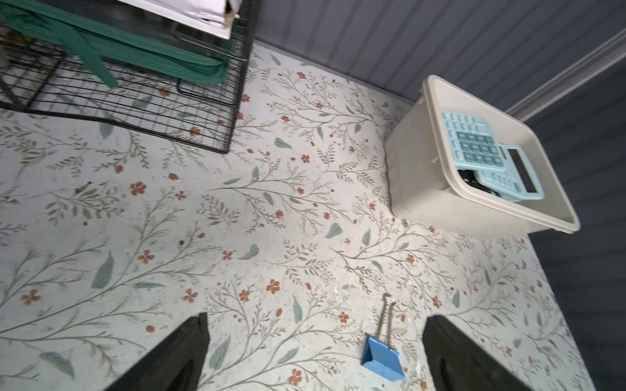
camera distance the point at (401, 79) minus the point at (487, 153) - 22.2 cm
the point at (116, 297) depth value - 22.5 cm
the point at (224, 387) z distance from camera - 22.8 cm
closest between the point at (561, 306) and the point at (356, 335) - the point at (356, 335)
